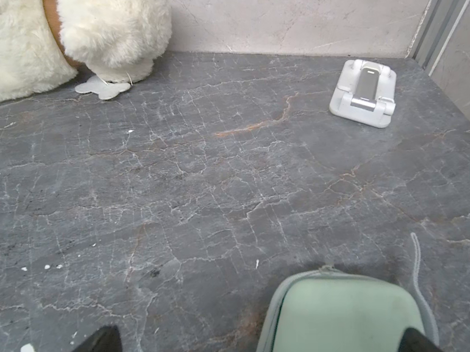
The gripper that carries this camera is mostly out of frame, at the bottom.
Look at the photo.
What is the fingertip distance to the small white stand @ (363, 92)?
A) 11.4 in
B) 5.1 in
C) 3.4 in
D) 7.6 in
A
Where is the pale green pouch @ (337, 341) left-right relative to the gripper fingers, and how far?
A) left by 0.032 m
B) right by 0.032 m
B
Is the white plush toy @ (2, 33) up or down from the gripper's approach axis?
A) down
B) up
B
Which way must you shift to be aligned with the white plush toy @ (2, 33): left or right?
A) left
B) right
A
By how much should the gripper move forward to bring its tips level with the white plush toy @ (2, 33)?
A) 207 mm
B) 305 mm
A
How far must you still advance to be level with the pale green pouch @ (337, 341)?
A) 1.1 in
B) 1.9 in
A
